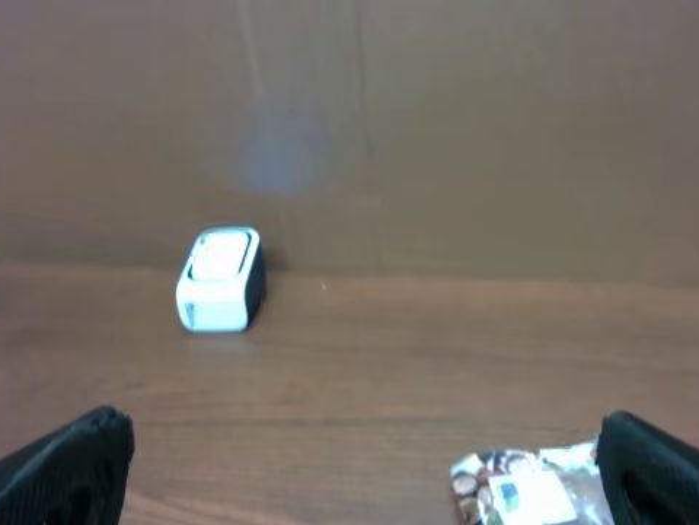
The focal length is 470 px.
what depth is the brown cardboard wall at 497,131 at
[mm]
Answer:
Estimated at 560 millimetres.
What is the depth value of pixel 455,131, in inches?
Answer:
Roughly 22.6 inches from the viewpoint.
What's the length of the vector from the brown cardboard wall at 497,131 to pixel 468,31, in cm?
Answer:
I'd say 11.8 centimetres.
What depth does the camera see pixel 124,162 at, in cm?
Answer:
That's 73.5 centimetres.
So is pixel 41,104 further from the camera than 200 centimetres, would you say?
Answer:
no
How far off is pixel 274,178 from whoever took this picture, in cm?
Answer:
Maybe 67.3 centimetres.
